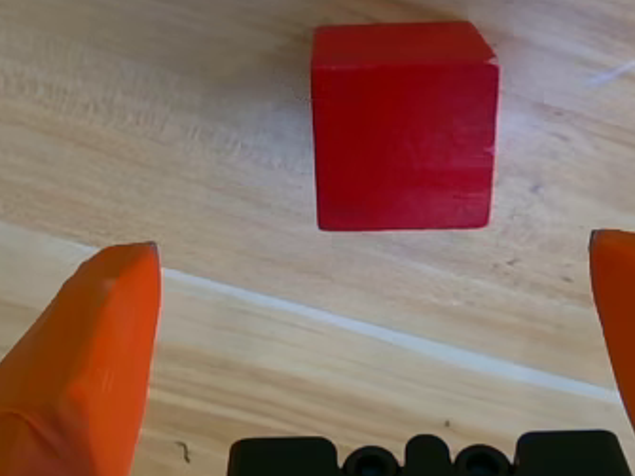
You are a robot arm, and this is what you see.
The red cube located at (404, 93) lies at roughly 15.8 centimeters from the camera.
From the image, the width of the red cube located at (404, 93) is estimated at 3.9 centimeters.
